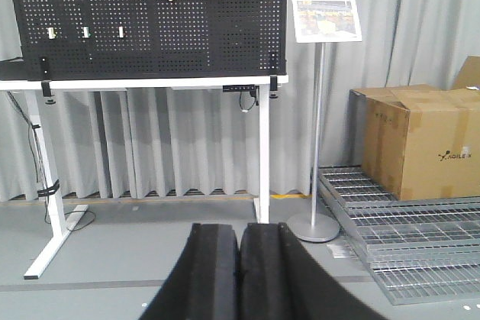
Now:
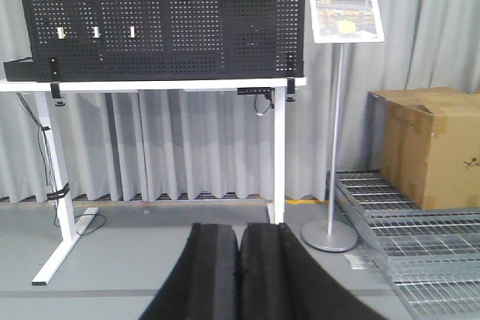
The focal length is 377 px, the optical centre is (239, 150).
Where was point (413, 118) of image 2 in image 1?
[391, 114]
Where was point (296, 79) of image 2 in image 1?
[278, 77]
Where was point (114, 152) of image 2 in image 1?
[103, 150]
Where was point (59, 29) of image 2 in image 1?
[49, 29]
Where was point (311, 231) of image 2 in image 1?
[296, 223]
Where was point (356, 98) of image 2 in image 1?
[338, 95]
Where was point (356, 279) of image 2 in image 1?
[338, 267]
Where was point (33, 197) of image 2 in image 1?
[23, 195]
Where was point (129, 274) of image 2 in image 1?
[119, 267]
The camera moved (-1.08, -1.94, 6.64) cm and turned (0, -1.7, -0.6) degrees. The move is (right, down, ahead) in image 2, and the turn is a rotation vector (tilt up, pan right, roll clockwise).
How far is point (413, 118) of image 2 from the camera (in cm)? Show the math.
Same point in image 1: (391, 114)
Lens distortion: small
Without the rotation = (391, 114) rotated by (0, 1.7, 0.6) degrees = (405, 115)
Shift in x = 405 - 413 = -8 px, too small to triangulate
Estimated depth ≈ 177.8 cm
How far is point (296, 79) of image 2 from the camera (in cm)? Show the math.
Same point in image 1: (278, 77)
Lens distortion: small
Without the rotation = (278, 77) rotated by (0, 1.7, 0.6) degrees = (290, 77)
Shift in x = 290 - 296 = -6 px, too small to triangulate
Estimated depth ≈ 141.2 cm
